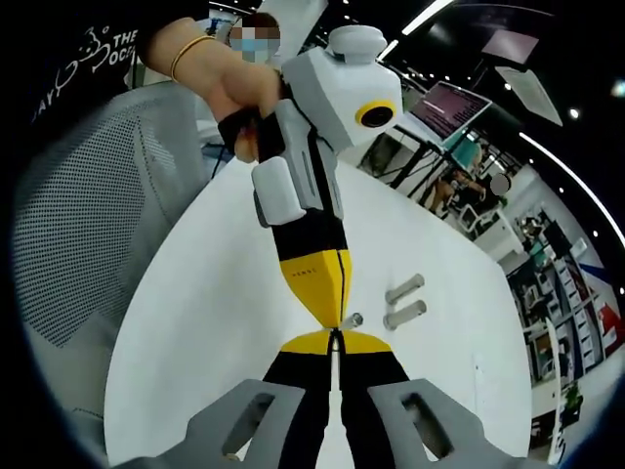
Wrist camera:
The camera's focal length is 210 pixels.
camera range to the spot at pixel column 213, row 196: 263 mm
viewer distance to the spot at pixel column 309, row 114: 105 mm
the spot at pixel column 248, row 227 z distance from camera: 263 mm
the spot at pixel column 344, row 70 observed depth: 84 mm
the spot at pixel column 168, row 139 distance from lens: 185 mm
